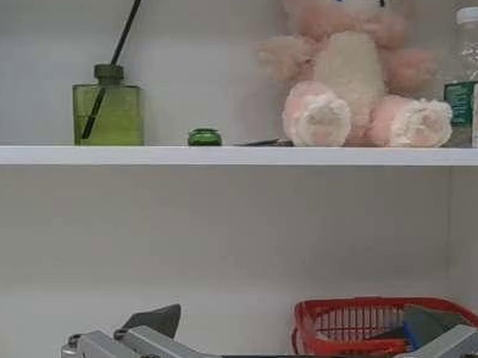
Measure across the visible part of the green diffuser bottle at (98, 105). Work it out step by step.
Actual size ≈ 9.2 cm
Edge pixels: (73, 105), (140, 105)
Size in the image = 140 - 73 = 67 px
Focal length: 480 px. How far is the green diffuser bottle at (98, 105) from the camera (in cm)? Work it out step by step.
Depth = focal length * actual size / size in the image = 480 * 9.2 / 67 = 65.9 cm
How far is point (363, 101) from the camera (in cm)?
59.3
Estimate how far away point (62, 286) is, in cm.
71.9
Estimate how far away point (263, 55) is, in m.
0.608
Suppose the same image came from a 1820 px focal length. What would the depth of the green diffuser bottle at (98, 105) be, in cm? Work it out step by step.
Depth = focal length * actual size / size in the image = 1820 * 9.2 / 67 = 249.9 cm
